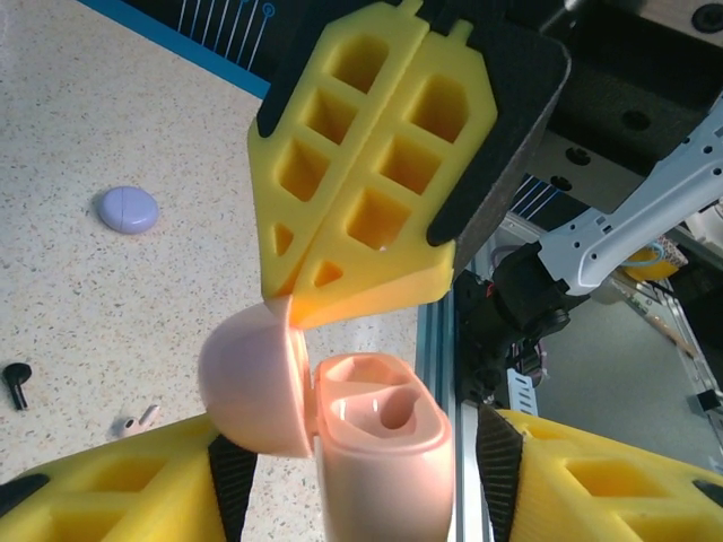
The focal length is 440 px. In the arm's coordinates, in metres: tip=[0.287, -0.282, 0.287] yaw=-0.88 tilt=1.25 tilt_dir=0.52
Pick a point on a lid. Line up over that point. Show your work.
Lid: pixel (254, 378)
Where the gripper would land: (367, 431)
Offset right in the image: about -0.029 m
Offset up in the image: about -0.003 m
Image right, in the arm's axes = (cos(yaw), sin(yaw)) = (cos(-0.88), sin(-0.88)) = (0.637, -0.771)
Image up, in the arm's axes = (-sin(yaw), cos(yaw)) = (0.771, 0.637)
Move = offset right * image right + offset up * image up = -0.029 * (0.637, -0.771) + (-0.003) * (0.771, 0.637) = (-0.021, 0.020) m
New position = tip + move = (0.287, -0.282) + (-0.021, 0.020) = (0.266, -0.262) m
Length of the move = sqrt((-0.021)^2 + 0.020^2) = 0.029 m
Lined up before moving (within 0.02 m)? 0.029 >= 0.02, so no
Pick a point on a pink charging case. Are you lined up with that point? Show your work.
Pink charging case: pixel (385, 454)
Where the gripper would land: (367, 431)
Offset right in the image: about -0.007 m (measured in the arm's xy plane; from this camera angle, the point appears right of the landing spot)
Offset up in the image: about -0.013 m
Image right, in the arm's axes = (cos(yaw), sin(yaw)) = (cos(-0.88), sin(-0.88)) = (0.637, -0.771)
Image up, in the arm's axes = (-sin(yaw), cos(yaw)) = (0.771, 0.637)
Move = offset right * image right + offset up * image up = -0.007 * (0.637, -0.771) + (-0.013) * (0.771, 0.637) = (-0.014, -0.003) m
New position = tip + move = (0.287, -0.282) + (-0.014, -0.003) = (0.273, -0.285) m
Length of the move = sqrt((-0.014)^2 + (-0.003)^2) = 0.014 m
Lined up (within 0.02 m)? 0.014 < 0.02, so yes
